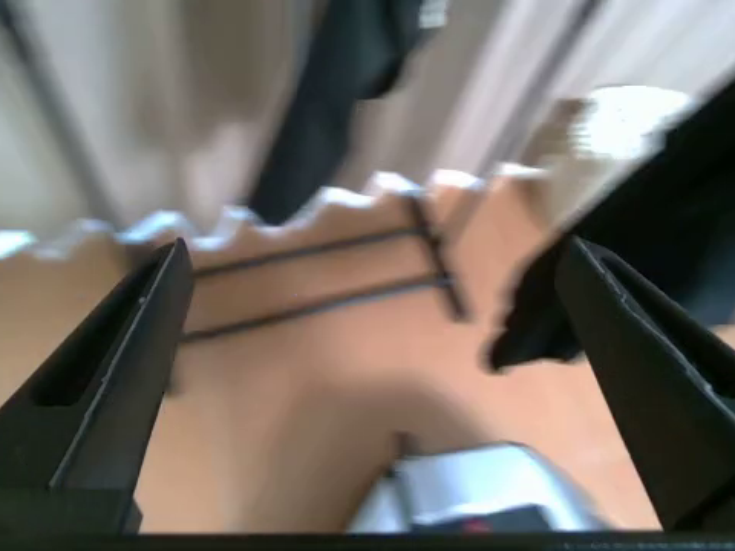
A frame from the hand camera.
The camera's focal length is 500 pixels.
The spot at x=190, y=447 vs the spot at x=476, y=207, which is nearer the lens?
the spot at x=190, y=447
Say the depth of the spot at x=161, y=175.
43.9 inches
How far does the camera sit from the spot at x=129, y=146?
39.8 inches
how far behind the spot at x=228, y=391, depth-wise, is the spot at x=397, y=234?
10.2 inches
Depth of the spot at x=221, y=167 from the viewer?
44.4 inches
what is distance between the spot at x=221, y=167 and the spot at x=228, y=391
20.6 inches
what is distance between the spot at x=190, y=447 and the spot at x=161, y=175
24.4 inches
